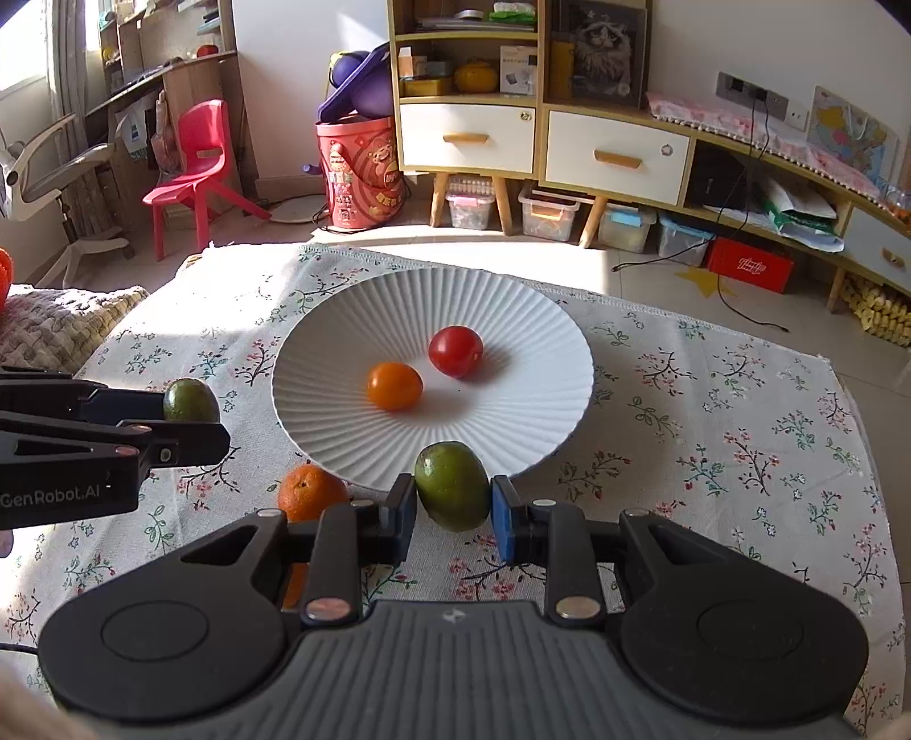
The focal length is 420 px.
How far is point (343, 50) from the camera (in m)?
1.08
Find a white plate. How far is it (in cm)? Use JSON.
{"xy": [512, 308], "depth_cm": 32.4}
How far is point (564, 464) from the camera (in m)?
0.26
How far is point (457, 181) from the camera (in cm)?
112.5
